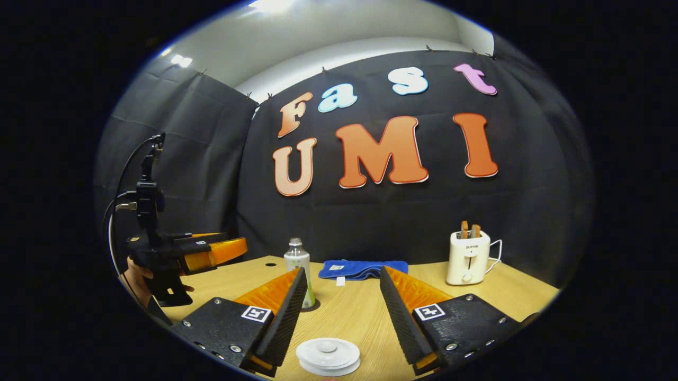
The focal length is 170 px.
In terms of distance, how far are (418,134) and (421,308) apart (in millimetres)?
635

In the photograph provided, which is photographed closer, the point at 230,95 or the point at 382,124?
the point at 382,124

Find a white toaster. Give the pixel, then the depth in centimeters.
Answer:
(468,257), 30.6 centimeters

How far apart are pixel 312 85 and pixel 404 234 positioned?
41.82 inches

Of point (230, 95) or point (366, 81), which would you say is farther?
point (230, 95)

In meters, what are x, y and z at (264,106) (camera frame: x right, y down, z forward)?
(-0.602, -0.785, 1.045)

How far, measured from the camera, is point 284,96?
942 millimetres

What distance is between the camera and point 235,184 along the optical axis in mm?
969

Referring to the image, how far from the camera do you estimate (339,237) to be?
0.686 m

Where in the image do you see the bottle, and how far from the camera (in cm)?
(297,262), 32.9 cm

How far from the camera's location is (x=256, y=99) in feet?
3.930

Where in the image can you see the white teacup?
(328, 357)

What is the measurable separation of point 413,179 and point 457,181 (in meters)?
0.166

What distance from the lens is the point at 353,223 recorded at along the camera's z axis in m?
0.661

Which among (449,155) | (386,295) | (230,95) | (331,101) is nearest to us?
(386,295)

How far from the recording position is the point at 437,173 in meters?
0.522

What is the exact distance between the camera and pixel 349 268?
598 millimetres

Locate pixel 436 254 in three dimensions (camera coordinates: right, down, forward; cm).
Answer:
(36.5, 25.6, 53.3)

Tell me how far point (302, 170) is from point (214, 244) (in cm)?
61.6

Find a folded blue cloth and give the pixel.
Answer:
[363, 269]

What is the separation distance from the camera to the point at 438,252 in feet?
1.738
